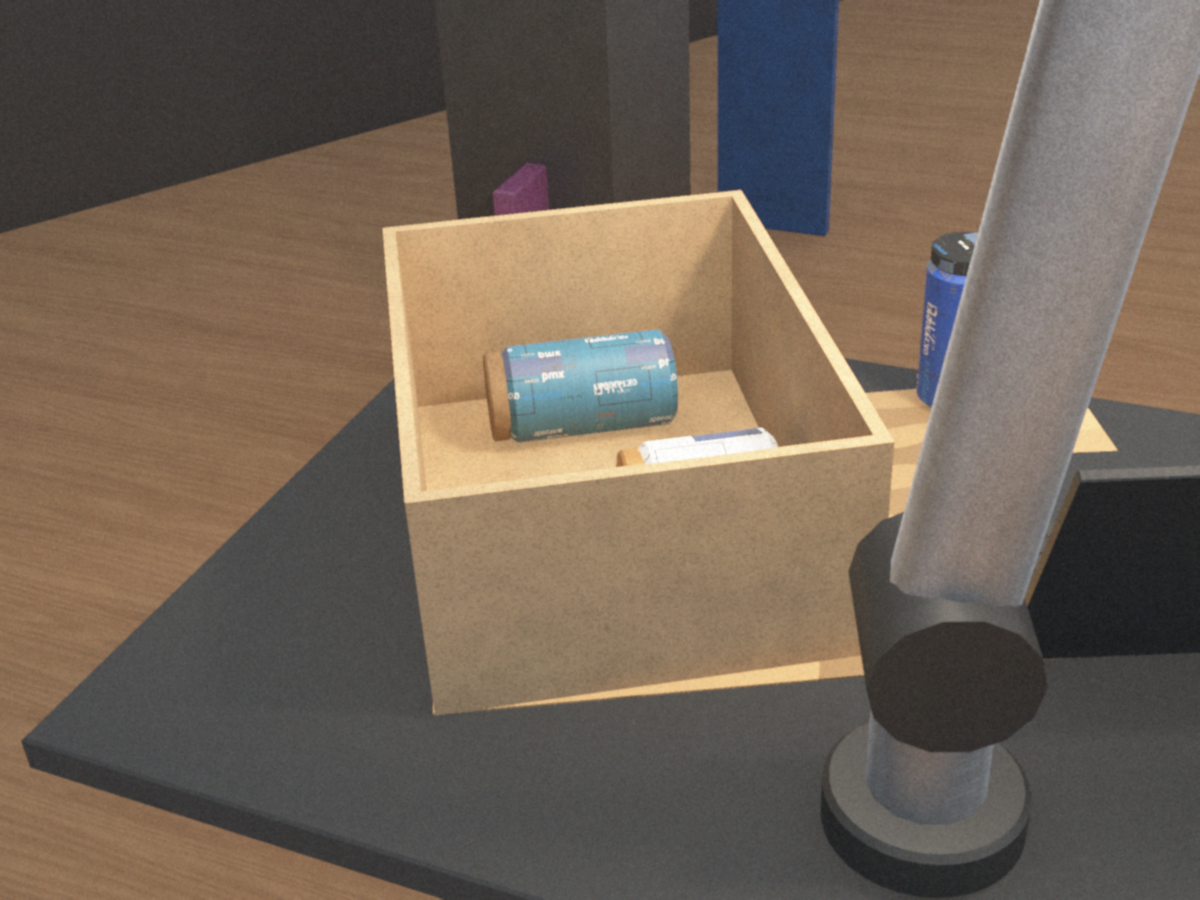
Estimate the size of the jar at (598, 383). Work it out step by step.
Real size ≈ 15.4 cm
Edge pixels: (487, 397), (676, 375)
Apparent size = √((676 − 487)² + (397 − 375)²) = 190 px
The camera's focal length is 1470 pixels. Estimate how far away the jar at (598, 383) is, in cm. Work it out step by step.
Distance from the camera = focal length × real size ÷ apparent size = 1470 × 15.4 ÷ 190 = 119.1 cm
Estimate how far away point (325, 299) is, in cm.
322.1
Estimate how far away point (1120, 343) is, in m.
2.905
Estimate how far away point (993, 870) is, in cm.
81.7
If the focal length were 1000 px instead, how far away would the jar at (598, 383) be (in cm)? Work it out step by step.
Distance from the camera = focal length × real size ÷ apparent size = 1000 × 15.4 ÷ 190 = 81.1 cm
